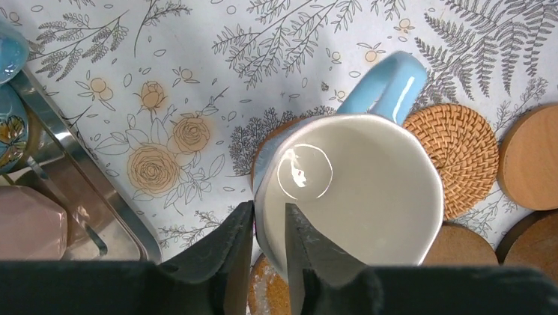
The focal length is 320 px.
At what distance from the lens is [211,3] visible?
228 mm

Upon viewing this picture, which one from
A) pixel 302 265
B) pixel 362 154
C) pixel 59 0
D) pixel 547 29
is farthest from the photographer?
pixel 547 29

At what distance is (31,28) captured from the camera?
0.220 m

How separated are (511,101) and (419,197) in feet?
0.583

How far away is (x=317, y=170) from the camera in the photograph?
0.690 ft

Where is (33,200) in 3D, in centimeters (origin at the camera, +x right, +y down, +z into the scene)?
(-16.4, 2.9, 20.9)

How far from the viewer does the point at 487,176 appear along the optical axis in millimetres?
266

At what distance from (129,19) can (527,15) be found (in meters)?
0.295

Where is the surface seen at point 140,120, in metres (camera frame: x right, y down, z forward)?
(-0.103, -0.028, 0.237)

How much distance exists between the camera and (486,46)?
0.252 metres

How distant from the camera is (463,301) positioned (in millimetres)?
32

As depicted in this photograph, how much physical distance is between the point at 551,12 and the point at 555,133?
0.093 meters

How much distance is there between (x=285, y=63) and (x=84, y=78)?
5.73 inches

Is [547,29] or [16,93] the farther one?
[547,29]

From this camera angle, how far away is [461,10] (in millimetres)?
245

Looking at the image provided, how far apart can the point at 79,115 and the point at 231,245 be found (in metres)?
0.202

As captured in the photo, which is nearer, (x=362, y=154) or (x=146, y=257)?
(x=362, y=154)

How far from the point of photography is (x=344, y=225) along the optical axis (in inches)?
7.46

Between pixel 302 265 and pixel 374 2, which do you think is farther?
pixel 374 2

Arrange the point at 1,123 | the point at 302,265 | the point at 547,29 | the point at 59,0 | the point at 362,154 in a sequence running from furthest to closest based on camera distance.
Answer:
the point at 547,29
the point at 59,0
the point at 1,123
the point at 362,154
the point at 302,265

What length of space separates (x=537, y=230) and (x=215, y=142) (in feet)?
0.918

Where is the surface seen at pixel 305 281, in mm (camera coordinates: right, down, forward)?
(6, 28, 72)

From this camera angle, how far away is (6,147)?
205mm
